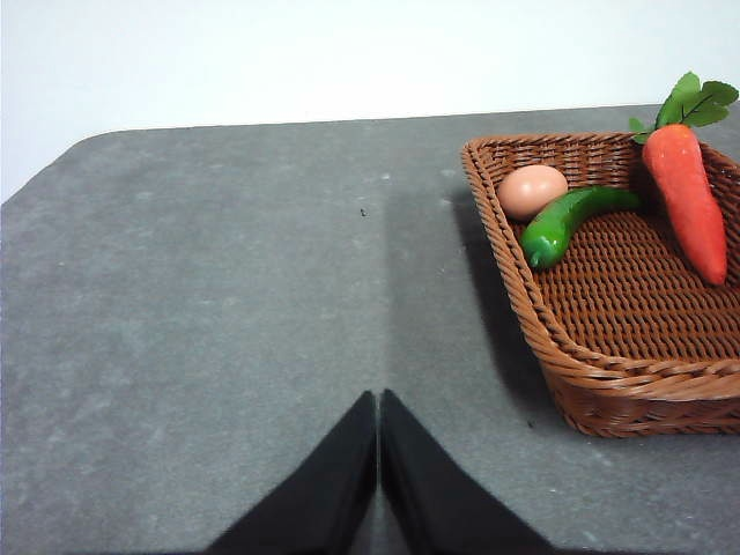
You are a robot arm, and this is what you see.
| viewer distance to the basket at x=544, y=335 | 225 mm |
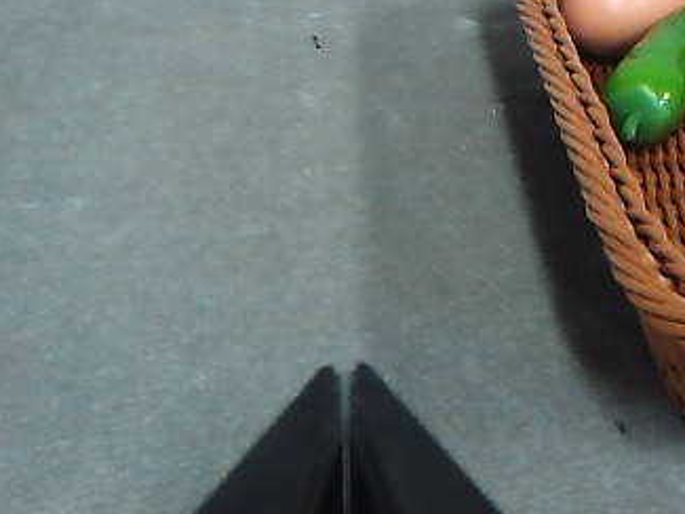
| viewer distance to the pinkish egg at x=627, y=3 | 394 mm |
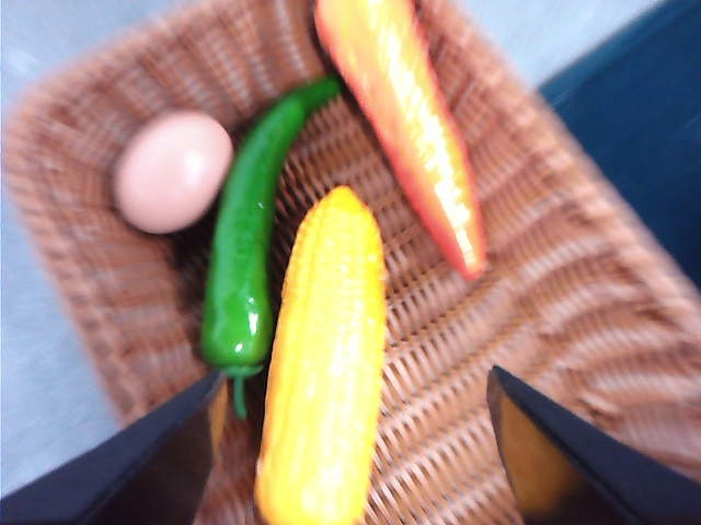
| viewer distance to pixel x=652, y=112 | 260 mm |
